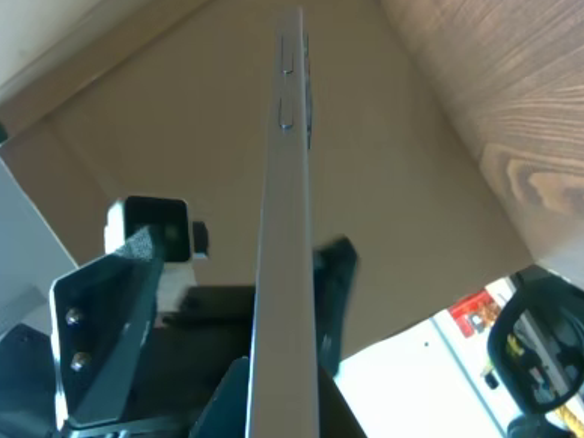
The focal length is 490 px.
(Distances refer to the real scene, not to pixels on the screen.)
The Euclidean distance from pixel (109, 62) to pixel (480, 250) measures 709 mm.
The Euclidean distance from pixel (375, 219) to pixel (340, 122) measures 171 mm.
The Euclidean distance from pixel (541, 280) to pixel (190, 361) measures 1770 mm.
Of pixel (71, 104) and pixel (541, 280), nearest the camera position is pixel (71, 104).
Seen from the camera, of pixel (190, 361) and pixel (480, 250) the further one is pixel (480, 250).
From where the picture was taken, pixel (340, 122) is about 805 mm away.
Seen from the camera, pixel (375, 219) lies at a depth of 823 mm.
